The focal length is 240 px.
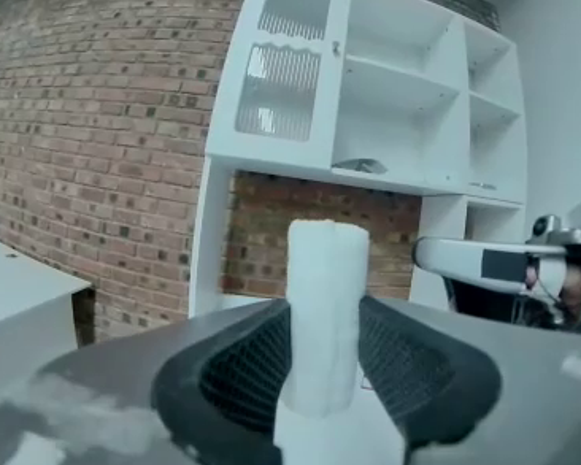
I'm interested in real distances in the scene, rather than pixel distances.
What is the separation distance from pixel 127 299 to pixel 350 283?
3.463ft

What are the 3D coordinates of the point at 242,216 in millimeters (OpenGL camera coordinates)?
(-172, 53, -850)

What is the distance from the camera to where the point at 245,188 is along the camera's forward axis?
83.5 cm

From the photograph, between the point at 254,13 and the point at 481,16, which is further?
the point at 481,16

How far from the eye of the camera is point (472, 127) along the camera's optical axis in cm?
73.1

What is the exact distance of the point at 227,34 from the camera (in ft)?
2.426

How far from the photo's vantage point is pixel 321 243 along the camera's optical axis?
106 mm

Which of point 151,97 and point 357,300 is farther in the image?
point 151,97

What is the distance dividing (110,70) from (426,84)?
4.028ft

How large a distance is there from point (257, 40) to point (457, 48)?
25.33 inches

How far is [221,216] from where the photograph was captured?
71.5 cm

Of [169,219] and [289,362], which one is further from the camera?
[169,219]

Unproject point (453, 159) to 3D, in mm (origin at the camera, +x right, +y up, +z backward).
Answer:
(485, 200, -594)

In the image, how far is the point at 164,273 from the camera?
0.875 metres

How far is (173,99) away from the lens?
779 millimetres

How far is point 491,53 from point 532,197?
2.210 ft

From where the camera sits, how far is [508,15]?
2.090ft
